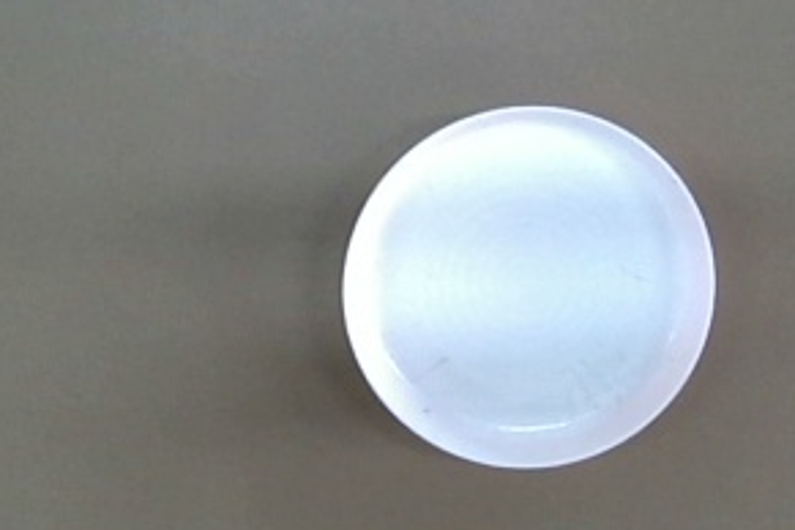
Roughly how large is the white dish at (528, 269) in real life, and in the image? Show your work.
Physical size ≈ 18.5 cm
Opposite edges: (342, 286), (714, 286)
Size in pixels = 714 - 342 = 372 px
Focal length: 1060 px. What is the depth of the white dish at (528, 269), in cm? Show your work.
Distance from the camera = focal length · physical size / size in pixels = 1060 · 18.5 / 372 = 52.7 cm
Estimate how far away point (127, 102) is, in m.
0.528
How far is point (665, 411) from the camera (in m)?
0.558
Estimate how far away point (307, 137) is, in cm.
53.2
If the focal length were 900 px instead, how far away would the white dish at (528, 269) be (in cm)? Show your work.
Distance from the camera = focal length · physical size / size in pixels = 900 · 18.5 / 372 = 44.8 cm
